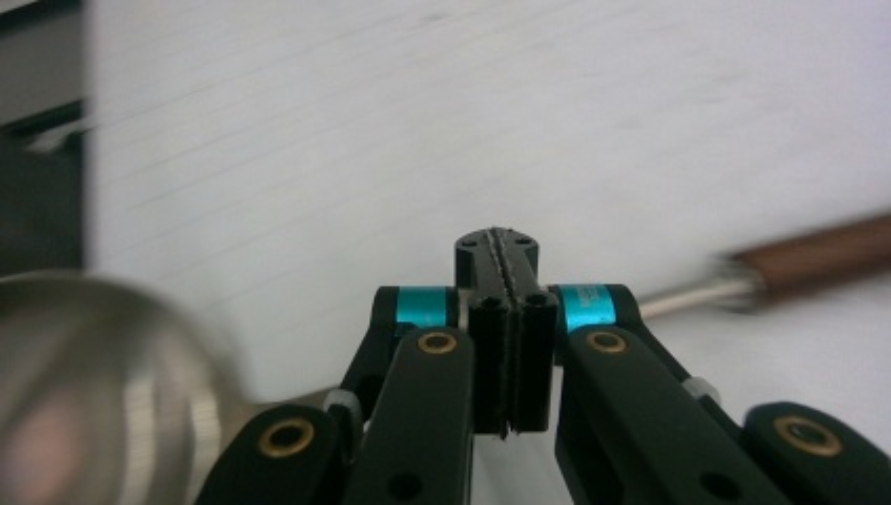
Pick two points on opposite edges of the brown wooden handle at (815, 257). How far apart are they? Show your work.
Physical size ≈ 1.4 cm
Edge pixels: (810, 235), (824, 288)
Size in pixels = sqrt((824 - 810)^2 + (288 - 235)^2) = 55 px
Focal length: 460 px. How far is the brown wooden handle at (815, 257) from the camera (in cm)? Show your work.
Depth = focal length * physical size / size in pixels = 460 * 1.4 / 55 = 11.7 cm
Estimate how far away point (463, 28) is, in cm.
21.1
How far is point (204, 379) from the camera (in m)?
0.13
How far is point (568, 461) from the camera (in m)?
0.07
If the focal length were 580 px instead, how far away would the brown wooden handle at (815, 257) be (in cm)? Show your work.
Depth = focal length * physical size / size in pixels = 580 * 1.4 / 55 = 14.8 cm
